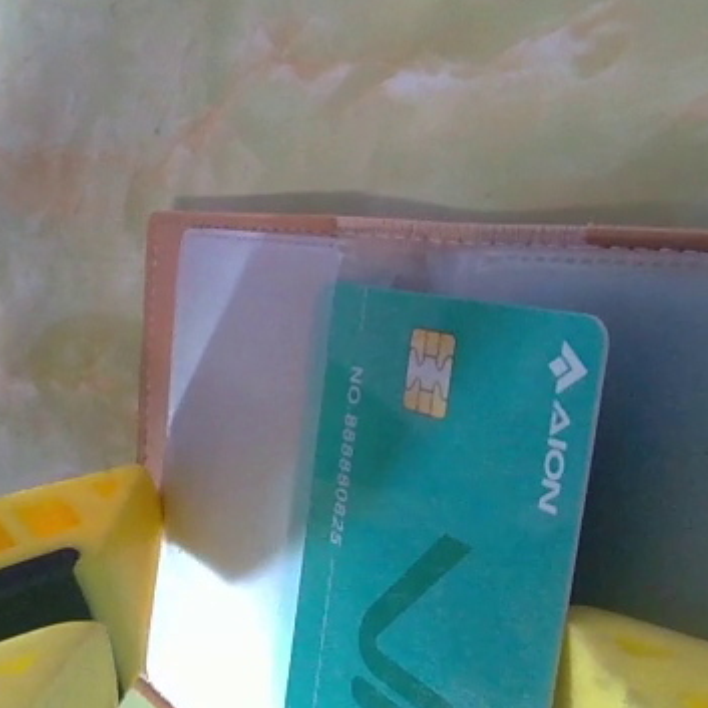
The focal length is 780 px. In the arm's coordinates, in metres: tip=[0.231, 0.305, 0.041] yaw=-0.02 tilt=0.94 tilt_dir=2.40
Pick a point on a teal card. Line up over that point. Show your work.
Teal card: at (438, 566)
Where the gripper would land: (388, 635)
Offset right in the picture ≈ 0.009 m
Offset up in the picture ≈ 0.009 m
Picture right, in the arm's axes = (cos(yaw), sin(yaw)) = (cos(-0.02), sin(-0.02)) = (1.000, -0.020)
Picture up, in the arm's axes = (-sin(yaw), cos(yaw)) = (0.020, 1.000)
Move = offset right · picture right + offset up · picture up = 0.009 · (1.000, -0.020) + 0.009 · (0.020, 1.000) = (0.009, 0.009) m
New position = tip + move = (0.231, 0.305) + (0.009, 0.009) = (0.240, 0.314) m
Distance to move = √(0.009² + 0.009²) = 0.013 m
Lined up before moving (within 0.02 m)? 0.013 < 0.02, so yes
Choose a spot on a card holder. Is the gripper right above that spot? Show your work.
Card holder: at (269, 239)
Where the gripper would land: (388, 635)
Offset right in the picture ≈ -0.038 m
Offset up in the picture ≈ 0.062 m
Picture right, in the arm's axes = (cos(yaw), sin(yaw)) = (cos(-0.02), sin(-0.02)) = (1.000, -0.020)
Picture up, in the arm's axes = (-sin(yaw), cos(yaw)) = (0.020, 1.000)
Move = offset right · picture right + offset up · picture up = -0.038 · (1.000, -0.020) + 0.062 · (0.020, 1.000) = (-0.037, 0.063) m
New position = tip + move = (0.231, 0.305) + (-0.037, 0.063) = (0.194, 0.368) m
Distance to move = √((-0.037)² + 0.063²) = 0.073 m
Lined up (within 0.02 m)? 0.073 ≥ 0.02, so no
